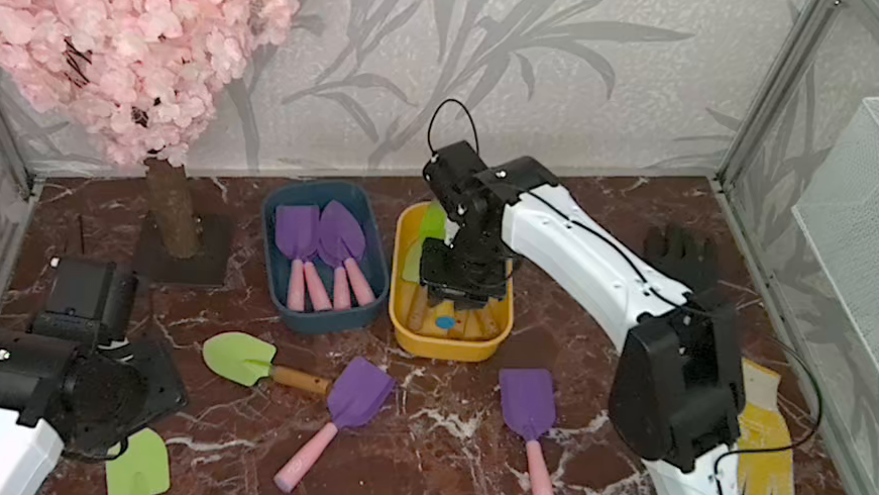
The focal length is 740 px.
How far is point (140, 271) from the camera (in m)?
1.116
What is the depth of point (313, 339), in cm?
103.7
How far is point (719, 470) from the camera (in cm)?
60.9
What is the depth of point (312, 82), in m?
1.144
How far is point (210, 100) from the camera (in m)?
0.890
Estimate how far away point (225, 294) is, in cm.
108.4
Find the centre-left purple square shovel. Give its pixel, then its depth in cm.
(321, 299), 104.1 cm
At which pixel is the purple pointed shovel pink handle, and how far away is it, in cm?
(341, 234), 113.5 cm
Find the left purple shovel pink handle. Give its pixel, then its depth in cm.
(295, 228), 113.2 cm
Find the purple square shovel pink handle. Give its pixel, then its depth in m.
(360, 395), 0.971 m
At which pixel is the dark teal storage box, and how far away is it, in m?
(361, 199), 1.116 m
